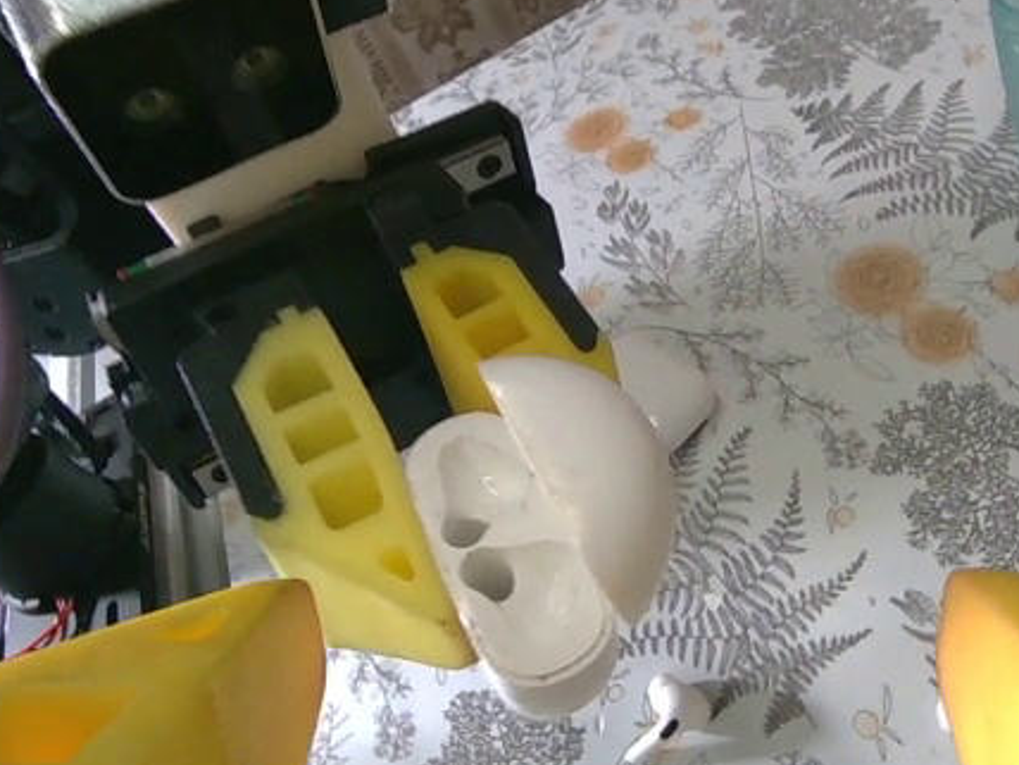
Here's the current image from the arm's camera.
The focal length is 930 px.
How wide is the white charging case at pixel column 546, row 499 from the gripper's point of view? 36mm
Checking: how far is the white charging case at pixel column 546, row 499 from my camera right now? 139mm
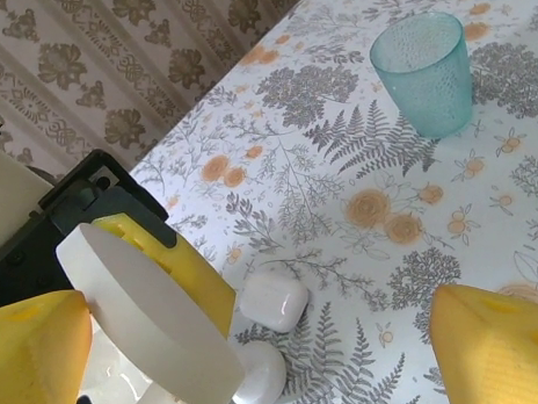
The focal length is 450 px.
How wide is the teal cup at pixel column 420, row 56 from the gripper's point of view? 67mm
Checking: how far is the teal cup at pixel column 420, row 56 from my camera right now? 400mm
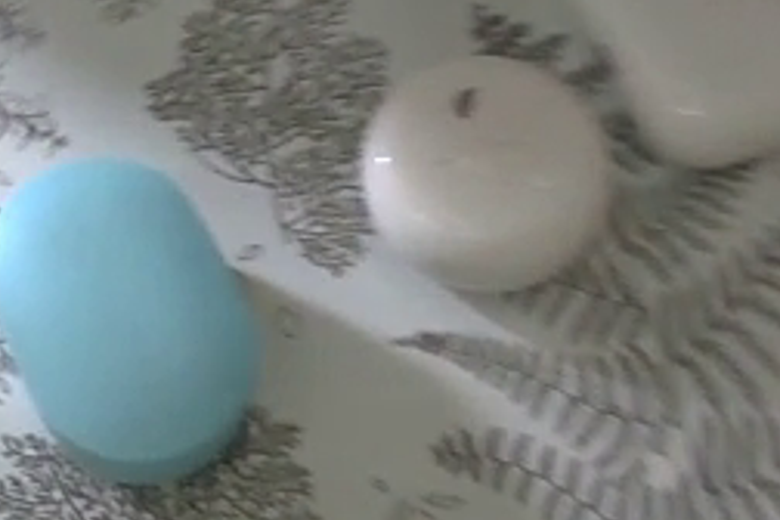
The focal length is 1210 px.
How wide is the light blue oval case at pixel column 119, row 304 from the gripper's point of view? 41mm
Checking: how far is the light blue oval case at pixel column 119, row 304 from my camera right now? 207mm
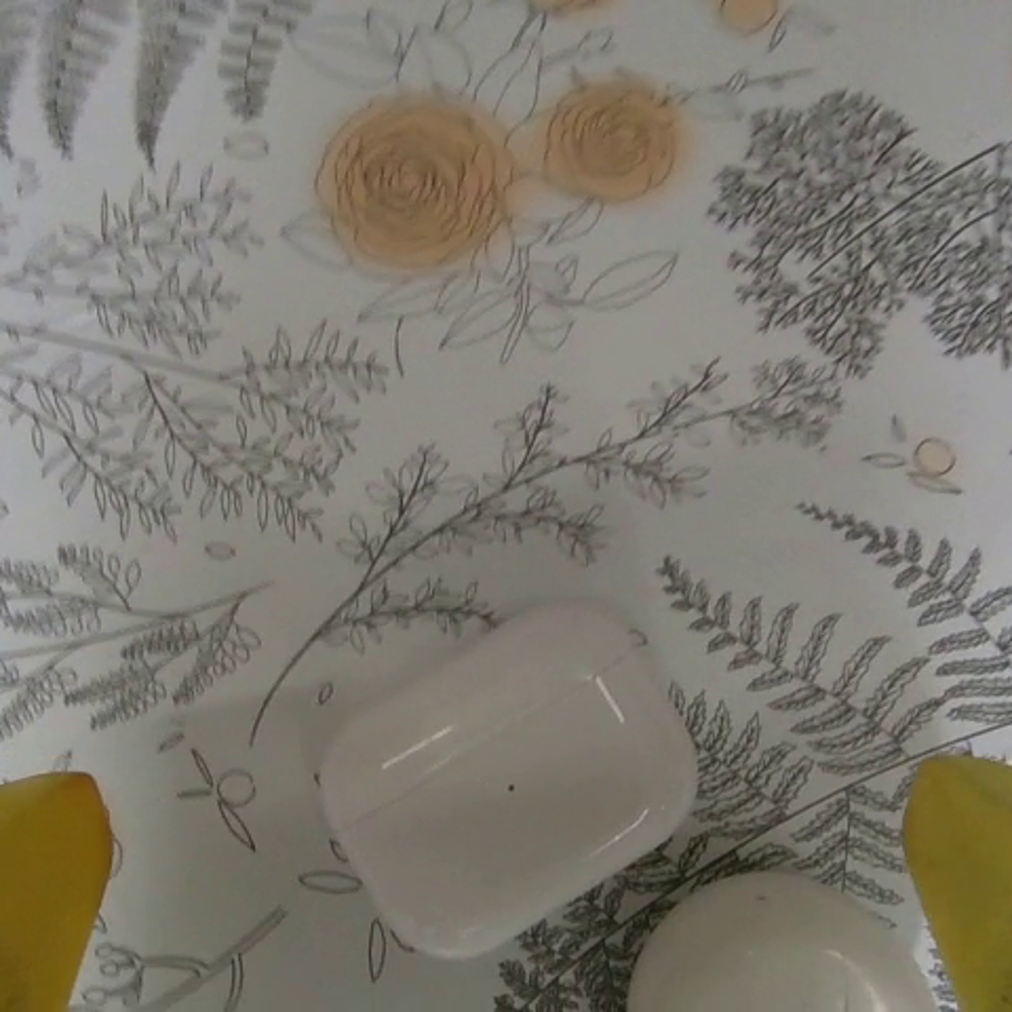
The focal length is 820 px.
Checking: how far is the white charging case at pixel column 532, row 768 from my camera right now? 132mm
